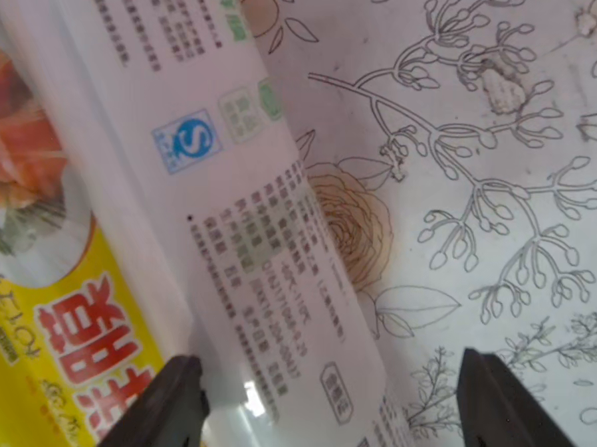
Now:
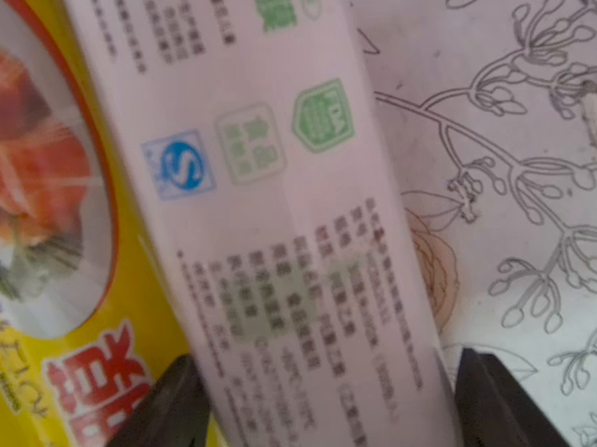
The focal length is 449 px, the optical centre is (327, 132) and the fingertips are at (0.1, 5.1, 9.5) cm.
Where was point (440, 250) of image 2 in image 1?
[376, 207]
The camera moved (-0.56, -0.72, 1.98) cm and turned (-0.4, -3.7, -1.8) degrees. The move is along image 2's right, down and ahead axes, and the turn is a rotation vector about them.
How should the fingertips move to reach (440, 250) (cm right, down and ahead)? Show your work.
Same point in image 1: (376, 207)
Lens distortion: small
Without the rotation = (376, 207) rotated by (0.4, 3.7, 1.8) degrees = (403, 206)
Shift in y = 206 - 250 = -44 px
Pixels from centre = 206 - 132 = 74 px
Depth = (focal length × move down - pixels from centre × move ahead) / shift = (449 × (-0.72) - 74 × 1.98) / (-44) = (-323.28 - 146.52) / (-44) = -469.8 / (-44) = 10.7 cm
Right of the camera ≈ 2.7 cm
Down from the camera ≈ 2.6 cm
From the fingertips = (right, down, depth) - fingertips = (2.7, 2.6, 10.7) - (0.1, 5.1, 9.5) = (2.6, -2.5, 1.2) cm
If I closed now, would that point be between the fingertips? no
